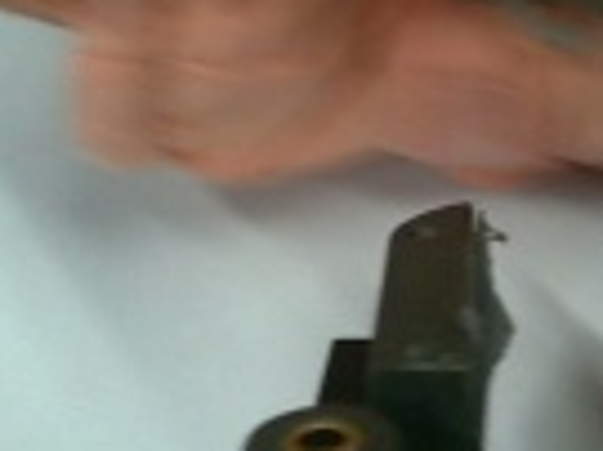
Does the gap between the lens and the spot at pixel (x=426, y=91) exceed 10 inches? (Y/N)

N.

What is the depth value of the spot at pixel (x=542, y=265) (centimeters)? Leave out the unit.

13.1

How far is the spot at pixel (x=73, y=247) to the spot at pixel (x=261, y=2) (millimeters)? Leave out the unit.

56

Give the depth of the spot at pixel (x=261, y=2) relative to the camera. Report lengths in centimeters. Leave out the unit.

11.9

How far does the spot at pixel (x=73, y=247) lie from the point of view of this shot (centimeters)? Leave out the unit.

15.6

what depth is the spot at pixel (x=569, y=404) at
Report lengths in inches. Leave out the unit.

4.7

